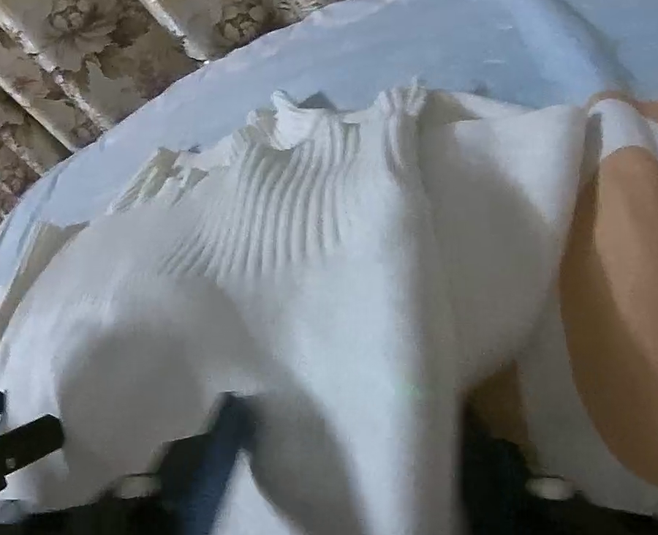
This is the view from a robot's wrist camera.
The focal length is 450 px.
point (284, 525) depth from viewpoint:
11 cm.
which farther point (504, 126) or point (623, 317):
Point (504, 126).
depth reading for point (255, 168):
22 cm.
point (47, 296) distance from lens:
27 cm.
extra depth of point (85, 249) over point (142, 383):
12 cm.
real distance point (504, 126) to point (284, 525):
14 cm.
